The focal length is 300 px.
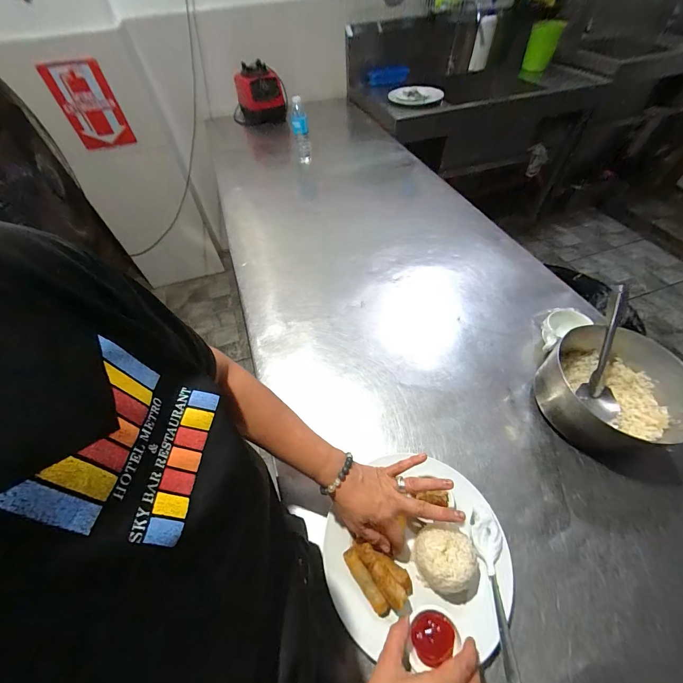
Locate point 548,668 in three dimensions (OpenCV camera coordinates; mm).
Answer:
(256, 405, 377)

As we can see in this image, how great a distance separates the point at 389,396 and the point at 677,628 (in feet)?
1.584

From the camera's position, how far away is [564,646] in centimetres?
39.0

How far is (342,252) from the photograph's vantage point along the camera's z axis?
905 millimetres

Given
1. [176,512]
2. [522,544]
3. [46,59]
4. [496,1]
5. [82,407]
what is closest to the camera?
[82,407]

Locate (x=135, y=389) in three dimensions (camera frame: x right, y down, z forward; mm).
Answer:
(-127, 30, 188)

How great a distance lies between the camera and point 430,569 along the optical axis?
395 mm

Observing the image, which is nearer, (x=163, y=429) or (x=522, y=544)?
(x=163, y=429)

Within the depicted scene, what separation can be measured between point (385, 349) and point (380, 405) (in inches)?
5.19

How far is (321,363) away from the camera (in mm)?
657

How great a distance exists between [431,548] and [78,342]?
1.473 feet

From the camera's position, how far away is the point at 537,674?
1.225 ft

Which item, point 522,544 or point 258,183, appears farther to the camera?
point 258,183

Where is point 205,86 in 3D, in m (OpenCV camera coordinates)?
(-0.615, -1.157, 1.380)

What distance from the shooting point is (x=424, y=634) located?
0.376 metres

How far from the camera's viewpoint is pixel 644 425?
0.519 m

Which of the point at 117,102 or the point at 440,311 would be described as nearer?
the point at 440,311

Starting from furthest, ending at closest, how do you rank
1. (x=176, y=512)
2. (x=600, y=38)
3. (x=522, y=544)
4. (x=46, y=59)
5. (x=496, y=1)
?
(x=496, y=1)
(x=600, y=38)
(x=46, y=59)
(x=522, y=544)
(x=176, y=512)

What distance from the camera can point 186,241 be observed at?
1.849 meters

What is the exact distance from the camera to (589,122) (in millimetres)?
1809

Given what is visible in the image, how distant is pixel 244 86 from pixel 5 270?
1.649 m

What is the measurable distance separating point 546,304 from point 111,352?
2.787 feet

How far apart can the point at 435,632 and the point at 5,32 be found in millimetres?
2016
